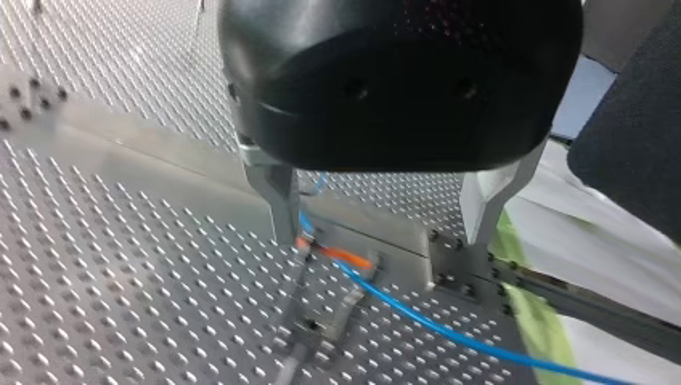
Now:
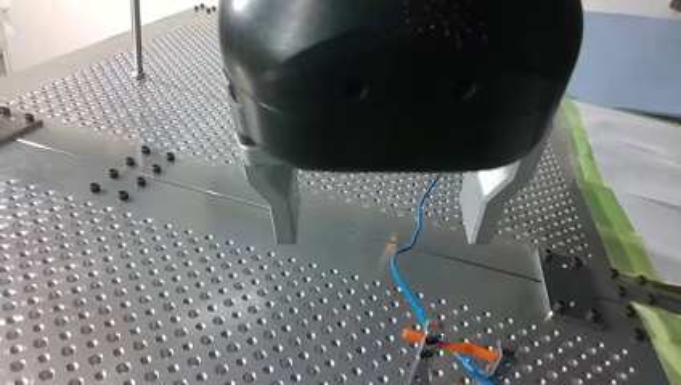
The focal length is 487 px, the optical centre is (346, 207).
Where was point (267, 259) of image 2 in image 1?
[160, 207]
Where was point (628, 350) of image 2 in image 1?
[496, 322]
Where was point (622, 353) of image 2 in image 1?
[490, 324]
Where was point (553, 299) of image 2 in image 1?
[435, 272]
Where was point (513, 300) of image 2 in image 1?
[399, 270]
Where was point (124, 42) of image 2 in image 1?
out of view
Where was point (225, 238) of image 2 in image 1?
[114, 181]
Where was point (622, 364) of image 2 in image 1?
[489, 333]
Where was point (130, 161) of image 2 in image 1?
[15, 92]
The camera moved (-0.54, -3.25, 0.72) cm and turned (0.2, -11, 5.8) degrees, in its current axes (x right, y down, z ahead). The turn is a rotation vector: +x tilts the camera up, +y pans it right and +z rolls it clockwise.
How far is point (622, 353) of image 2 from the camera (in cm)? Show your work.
Match in image 1: (490, 324)
Lens distortion: small
With the camera's turn undone = (490, 324) rotated by (-0.2, 11, -5.8) degrees = (612, 314)
Parallax in y = 314 - 353 = -39 px
Pixels from centre = 314 - 207 = 107 px
Depth = (focal length × move down - pixels from centre × move ahead) / parallax = (487 × (-3.25) - 107 × 0.72) / (-39) = (-1582.75 - 77.04) / (-39) = -1659.79 / (-39) = 42.6 cm
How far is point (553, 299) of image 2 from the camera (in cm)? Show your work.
Match in image 1: (435, 272)
Lens distortion: small
With the camera's turn undone = (435, 272) rotated by (-0.2, 11, -5.8) degrees = (543, 263)
Parallax in y = 263 - 299 = -36 px
Pixels from centre = 263 - 207 = 56 px
Depth = (focal length × move down - pixels from centre × move ahead) / parallax = (487 × (-3.25) - 56 × 0.72) / (-36) = (-1582.75 - 40.32) / (-36) = -1623.07 / (-36) = 45.1 cm
